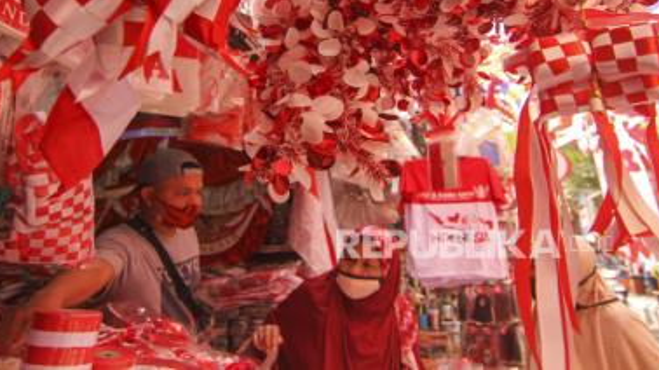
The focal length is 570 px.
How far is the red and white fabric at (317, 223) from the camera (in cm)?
195.4
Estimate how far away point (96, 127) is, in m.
0.594
